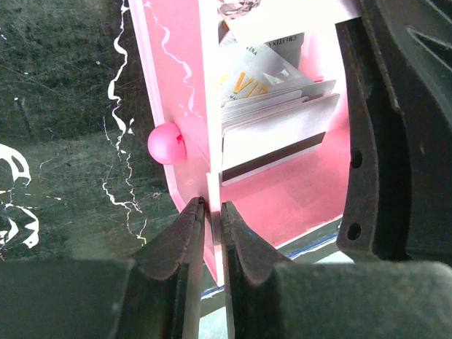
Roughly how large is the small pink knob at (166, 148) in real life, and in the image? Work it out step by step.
Real size ≈ 1.7 cm
Edges: (159, 125), (172, 164)
Size in the image = √((172 − 159)² + (164 − 125)²) = 41 px
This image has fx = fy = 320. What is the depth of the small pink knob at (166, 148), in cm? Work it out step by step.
Distance from the camera = focal length × real size / size in the image = 320 × 1.7 / 41 = 13.3 cm
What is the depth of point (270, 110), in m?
0.19
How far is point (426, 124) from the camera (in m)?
0.11
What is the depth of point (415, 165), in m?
0.11
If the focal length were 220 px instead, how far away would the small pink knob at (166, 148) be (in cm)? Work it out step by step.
Distance from the camera = focal length × real size / size in the image = 220 × 1.7 / 41 = 9.1 cm
